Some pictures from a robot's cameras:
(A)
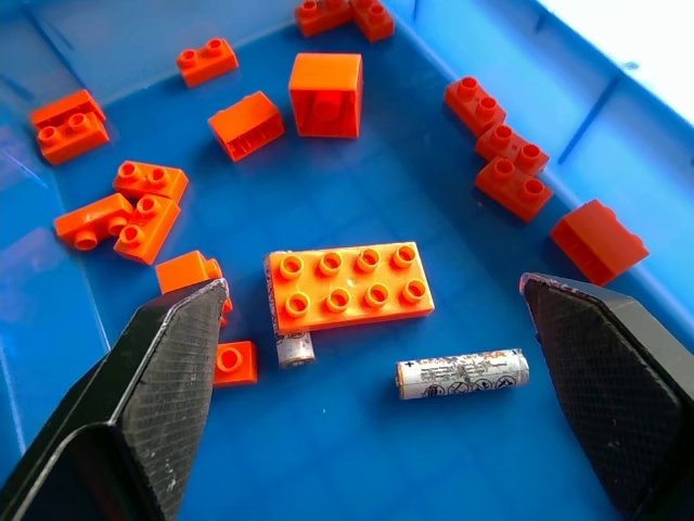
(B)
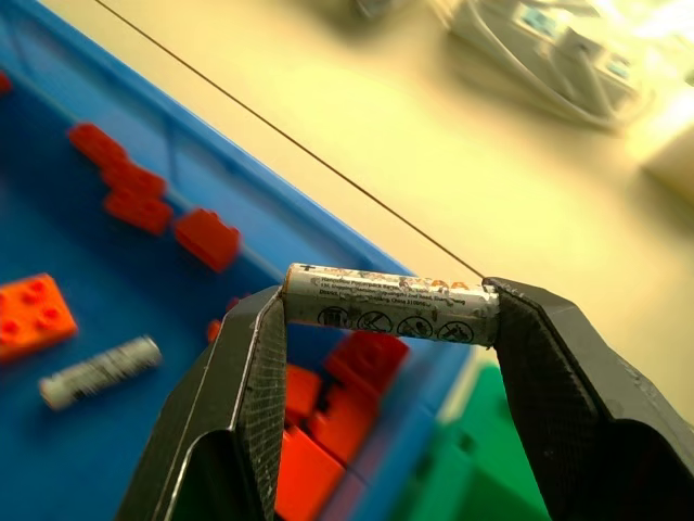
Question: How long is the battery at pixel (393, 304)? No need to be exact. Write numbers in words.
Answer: Five centimetres

